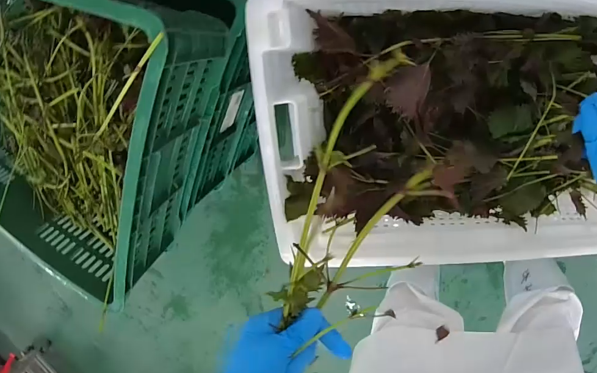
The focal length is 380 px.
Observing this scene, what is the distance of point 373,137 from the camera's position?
571 mm

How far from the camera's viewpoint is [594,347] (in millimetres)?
938

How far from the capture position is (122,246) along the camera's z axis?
423 mm

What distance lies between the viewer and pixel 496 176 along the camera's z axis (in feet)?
1.735

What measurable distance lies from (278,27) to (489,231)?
423 mm

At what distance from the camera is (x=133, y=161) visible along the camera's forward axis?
376mm

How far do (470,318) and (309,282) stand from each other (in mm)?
893

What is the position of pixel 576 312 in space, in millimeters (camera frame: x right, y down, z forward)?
(522, 238, 542)

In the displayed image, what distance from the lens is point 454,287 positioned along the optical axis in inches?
37.56

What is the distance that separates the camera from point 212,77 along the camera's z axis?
0.500 meters

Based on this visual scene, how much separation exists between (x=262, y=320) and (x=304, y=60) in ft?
1.356

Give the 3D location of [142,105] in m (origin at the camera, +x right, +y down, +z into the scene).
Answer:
(-0.160, -0.082, 0.352)

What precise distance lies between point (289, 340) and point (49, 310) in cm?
196.1

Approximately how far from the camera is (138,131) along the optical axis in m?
0.364

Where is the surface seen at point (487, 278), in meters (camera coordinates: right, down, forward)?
(0.523, 0.258, 0.934)

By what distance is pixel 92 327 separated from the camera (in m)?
1.506

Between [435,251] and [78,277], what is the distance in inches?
21.70
